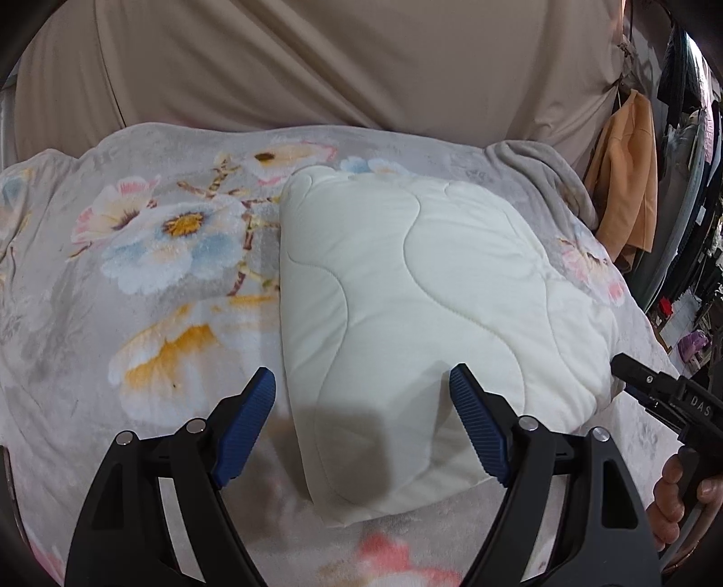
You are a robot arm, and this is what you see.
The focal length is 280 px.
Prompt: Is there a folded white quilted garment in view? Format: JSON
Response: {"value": true}

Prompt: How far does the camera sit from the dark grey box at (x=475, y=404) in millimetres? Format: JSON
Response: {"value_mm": null}

